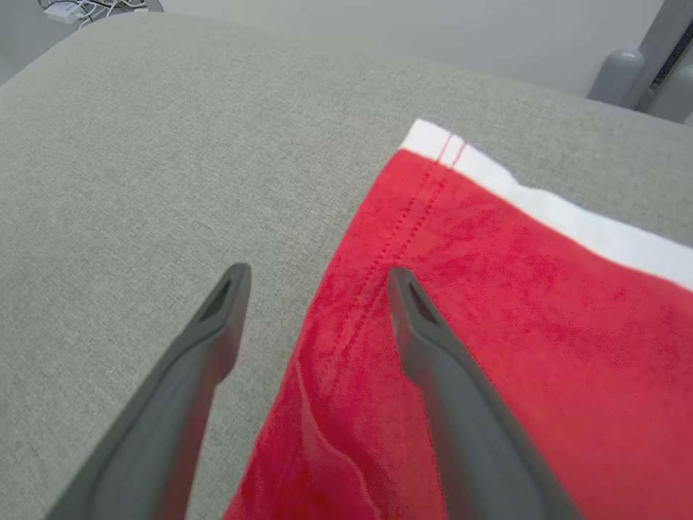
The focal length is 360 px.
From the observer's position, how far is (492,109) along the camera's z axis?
0.23 meters

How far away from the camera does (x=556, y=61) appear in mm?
455

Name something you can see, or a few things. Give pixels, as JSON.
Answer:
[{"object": "white band", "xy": [585, 224]}]

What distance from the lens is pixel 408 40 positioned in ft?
1.77

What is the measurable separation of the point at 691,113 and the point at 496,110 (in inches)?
14.45

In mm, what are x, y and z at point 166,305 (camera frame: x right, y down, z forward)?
(-97, 24, 183)

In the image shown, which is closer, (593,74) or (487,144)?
(487,144)

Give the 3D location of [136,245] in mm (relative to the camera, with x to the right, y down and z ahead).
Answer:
(-127, -9, 204)

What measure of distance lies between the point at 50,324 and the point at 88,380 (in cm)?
4.9

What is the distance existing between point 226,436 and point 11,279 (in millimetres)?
185

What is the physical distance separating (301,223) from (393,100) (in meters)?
0.12

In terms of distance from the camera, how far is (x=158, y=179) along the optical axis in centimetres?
22.9

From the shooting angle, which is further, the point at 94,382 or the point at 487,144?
the point at 487,144

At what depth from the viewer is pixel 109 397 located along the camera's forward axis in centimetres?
16.5

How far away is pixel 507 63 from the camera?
490 millimetres

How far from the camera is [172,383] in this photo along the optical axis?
0.213ft

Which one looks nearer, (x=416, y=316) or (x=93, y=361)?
(x=416, y=316)

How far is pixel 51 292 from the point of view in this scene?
0.650 ft
